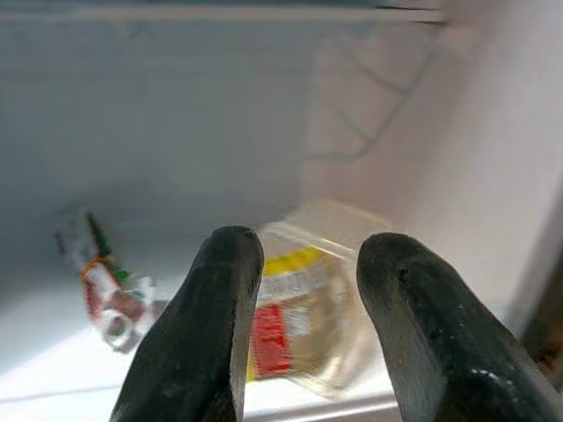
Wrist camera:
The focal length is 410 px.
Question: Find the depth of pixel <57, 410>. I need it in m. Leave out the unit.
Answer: 0.209

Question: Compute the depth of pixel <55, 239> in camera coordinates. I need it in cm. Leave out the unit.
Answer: 32.8

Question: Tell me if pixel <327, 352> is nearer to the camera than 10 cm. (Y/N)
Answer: N

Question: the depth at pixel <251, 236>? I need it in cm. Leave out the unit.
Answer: 9.6

